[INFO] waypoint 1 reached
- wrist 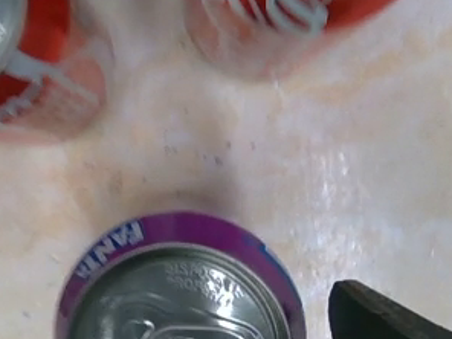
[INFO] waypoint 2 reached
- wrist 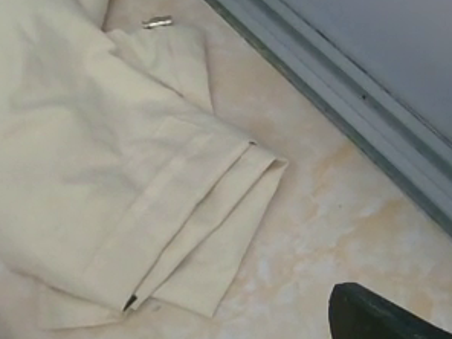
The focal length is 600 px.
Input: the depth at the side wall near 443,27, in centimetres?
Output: The camera is 36.1 centimetres from the side wall near 443,27.
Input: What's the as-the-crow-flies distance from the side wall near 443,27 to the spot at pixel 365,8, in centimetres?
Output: 7.3 centimetres
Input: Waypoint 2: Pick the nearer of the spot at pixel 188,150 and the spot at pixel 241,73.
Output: It's the spot at pixel 188,150.
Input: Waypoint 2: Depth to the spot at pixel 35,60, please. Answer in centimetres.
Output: The spot at pixel 35,60 sits about 43.1 centimetres away.
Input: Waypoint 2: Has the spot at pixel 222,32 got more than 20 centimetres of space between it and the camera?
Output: yes
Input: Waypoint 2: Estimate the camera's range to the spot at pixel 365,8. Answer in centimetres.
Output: It's 42.1 centimetres away.
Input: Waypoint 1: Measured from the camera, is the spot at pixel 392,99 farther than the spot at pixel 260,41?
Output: yes
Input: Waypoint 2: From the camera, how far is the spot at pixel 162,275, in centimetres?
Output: Roughly 36.6 centimetres.
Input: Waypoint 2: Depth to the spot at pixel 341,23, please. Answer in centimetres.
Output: Looks like 46.3 centimetres.
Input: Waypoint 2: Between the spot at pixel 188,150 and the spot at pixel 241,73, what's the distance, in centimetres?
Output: Estimated: 9.3 centimetres.
